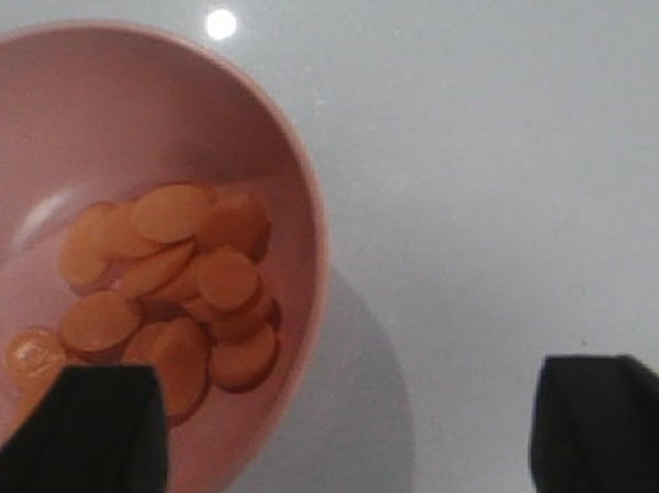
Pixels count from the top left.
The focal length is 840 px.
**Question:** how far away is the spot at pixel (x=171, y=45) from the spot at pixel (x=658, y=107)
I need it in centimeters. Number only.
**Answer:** 15.3

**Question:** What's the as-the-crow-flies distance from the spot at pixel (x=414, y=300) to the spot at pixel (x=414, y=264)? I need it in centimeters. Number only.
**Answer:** 1.1

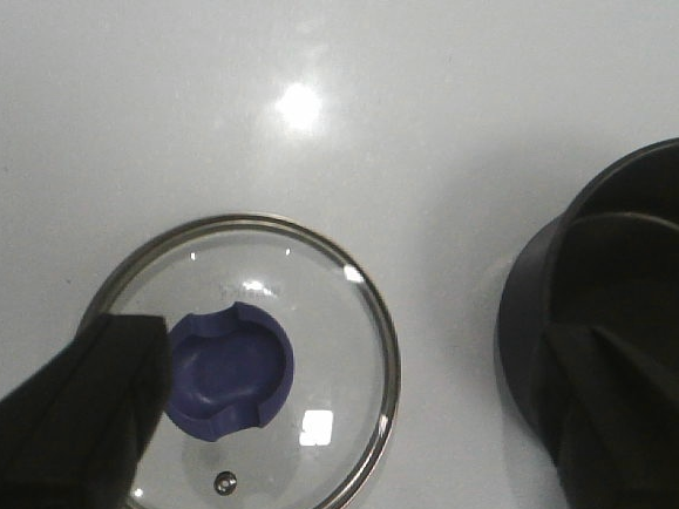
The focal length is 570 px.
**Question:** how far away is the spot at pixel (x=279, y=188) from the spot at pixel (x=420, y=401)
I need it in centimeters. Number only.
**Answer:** 14.6

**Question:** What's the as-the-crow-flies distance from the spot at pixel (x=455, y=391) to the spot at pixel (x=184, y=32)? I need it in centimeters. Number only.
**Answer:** 27.1

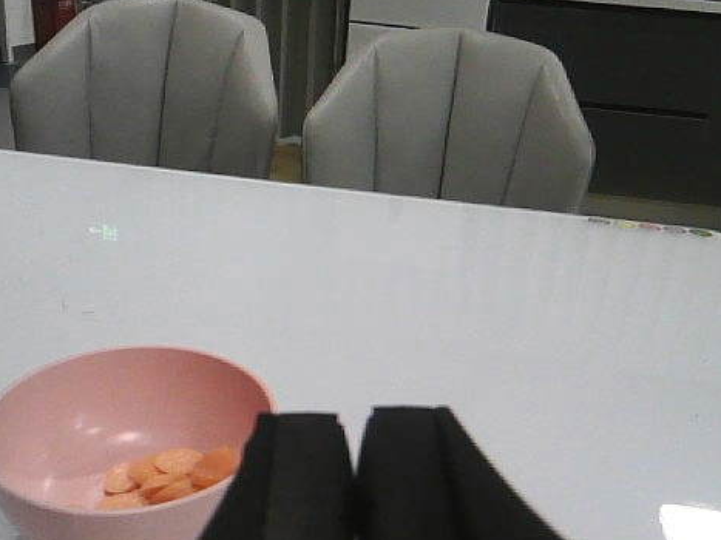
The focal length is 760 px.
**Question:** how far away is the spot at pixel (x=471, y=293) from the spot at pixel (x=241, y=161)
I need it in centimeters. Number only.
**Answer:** 76.5

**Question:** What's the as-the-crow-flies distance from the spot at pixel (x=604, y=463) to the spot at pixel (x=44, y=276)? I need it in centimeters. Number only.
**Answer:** 44.9

